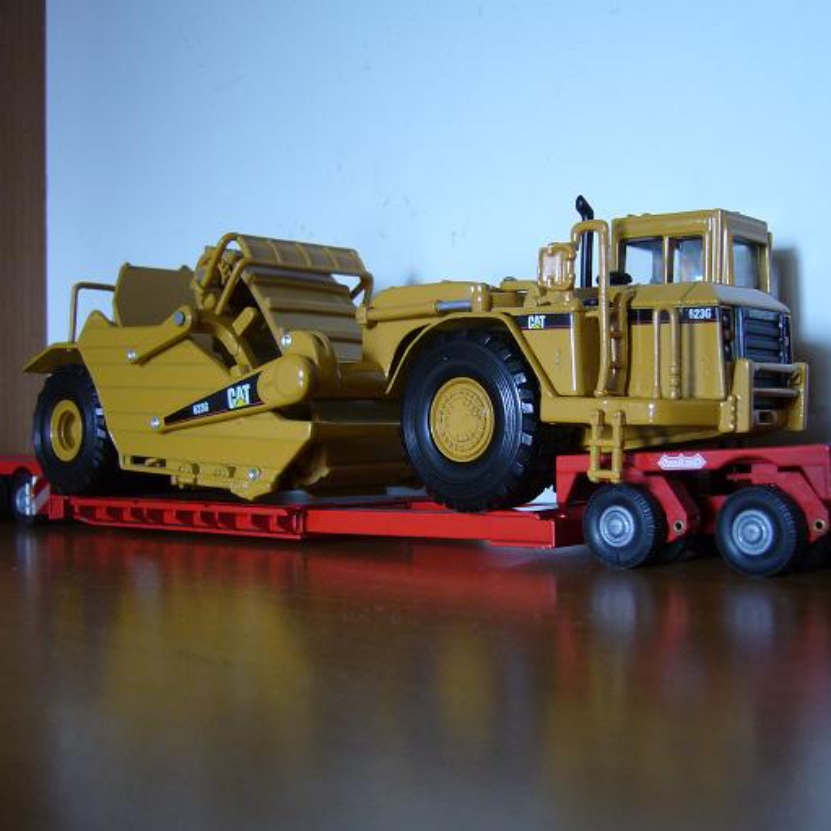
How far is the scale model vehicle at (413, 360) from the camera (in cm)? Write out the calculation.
Endpoints: (33, 406), (803, 365)
Physical size ~ 22.1 cm
Size in pixels = sqrt((803 - 33)**2 + (406 - 365)**2) = 771 px
Focal length ~ 1160 px
Distance from the camera = focal length * physical size / size in pixels = 1160 * 22.1 / 771 = 33.3 cm
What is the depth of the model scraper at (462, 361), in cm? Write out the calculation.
Endpoints: (34, 410), (807, 365)
Physical size ~ 22.2 cm
Size in pixels = sqrt((807 - 34)**2 + (410 - 365)**2) = 774 px
Distance from the camera = focal length * physical size / size in pixels = 1160 * 22.2 / 774 = 33.3 cm
